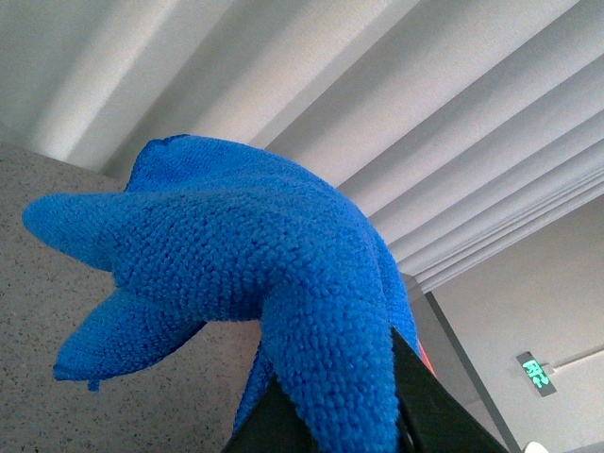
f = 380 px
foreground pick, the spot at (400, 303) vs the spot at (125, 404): The spot at (400, 303)
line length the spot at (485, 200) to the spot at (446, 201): 11.8 centimeters
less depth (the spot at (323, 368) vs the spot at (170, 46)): The spot at (323, 368)
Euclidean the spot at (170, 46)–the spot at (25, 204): 20.6 centimeters
